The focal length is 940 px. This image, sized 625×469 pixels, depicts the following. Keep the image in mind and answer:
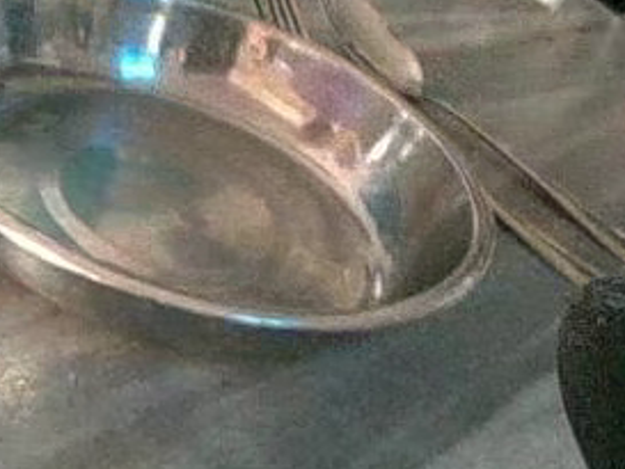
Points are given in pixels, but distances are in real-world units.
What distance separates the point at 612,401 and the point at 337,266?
0.511ft

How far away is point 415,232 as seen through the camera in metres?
0.260

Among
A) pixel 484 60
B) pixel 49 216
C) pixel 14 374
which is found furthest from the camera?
pixel 484 60

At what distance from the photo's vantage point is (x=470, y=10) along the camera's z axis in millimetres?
502

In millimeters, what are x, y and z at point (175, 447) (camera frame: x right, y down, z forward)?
(-27, 41, 180)

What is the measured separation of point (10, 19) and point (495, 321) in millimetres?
156

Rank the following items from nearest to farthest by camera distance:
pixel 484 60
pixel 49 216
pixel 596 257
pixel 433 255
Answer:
pixel 49 216, pixel 433 255, pixel 596 257, pixel 484 60

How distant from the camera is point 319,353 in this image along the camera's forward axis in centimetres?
21.9

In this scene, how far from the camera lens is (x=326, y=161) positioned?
0.281m

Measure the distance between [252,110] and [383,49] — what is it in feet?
0.359

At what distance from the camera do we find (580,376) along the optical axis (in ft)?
0.334

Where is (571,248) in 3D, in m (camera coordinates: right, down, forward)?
(0.082, 0.005, 0.314)

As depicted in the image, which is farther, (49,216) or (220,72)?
(220,72)

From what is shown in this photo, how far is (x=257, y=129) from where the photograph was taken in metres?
0.282

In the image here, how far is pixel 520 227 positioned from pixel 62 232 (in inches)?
6.27

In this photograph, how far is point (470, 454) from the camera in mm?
214

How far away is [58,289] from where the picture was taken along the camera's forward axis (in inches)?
7.04

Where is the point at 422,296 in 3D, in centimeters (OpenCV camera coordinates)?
(2.3, 1.3, 20.5)

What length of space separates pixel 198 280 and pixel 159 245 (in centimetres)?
1.4

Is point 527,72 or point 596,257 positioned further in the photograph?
point 527,72

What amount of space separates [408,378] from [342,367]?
1.8cm

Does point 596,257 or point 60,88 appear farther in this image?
point 596,257

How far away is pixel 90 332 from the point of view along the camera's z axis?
0.195 meters
